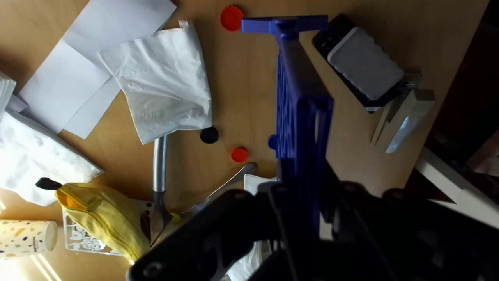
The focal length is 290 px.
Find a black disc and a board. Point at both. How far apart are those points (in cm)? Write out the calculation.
Black disc: at (209, 136), depth ≈ 48.4 cm
Board: at (311, 88), depth ≈ 13.6 cm
Gap across the image ≈ 10.0 cm
Depth gap = 48.4 − 13.6 = 34.8 cm
Distance = √(gap across the image² + depth gap²) = √(10.0² + 34.8²) = 36.2 cm
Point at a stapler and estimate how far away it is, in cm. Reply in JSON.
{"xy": [405, 117], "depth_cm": 43.2}
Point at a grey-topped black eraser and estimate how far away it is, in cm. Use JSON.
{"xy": [366, 64], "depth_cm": 38.4}
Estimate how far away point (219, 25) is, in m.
0.382
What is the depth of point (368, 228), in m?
0.094
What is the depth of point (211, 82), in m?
0.431
